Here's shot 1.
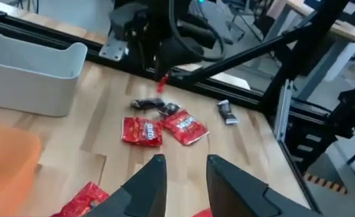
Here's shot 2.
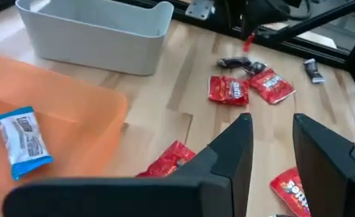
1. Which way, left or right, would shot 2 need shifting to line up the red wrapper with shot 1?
left
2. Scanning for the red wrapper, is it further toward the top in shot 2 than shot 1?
yes
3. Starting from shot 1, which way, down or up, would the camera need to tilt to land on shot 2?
down
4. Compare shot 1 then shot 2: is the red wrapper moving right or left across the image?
right
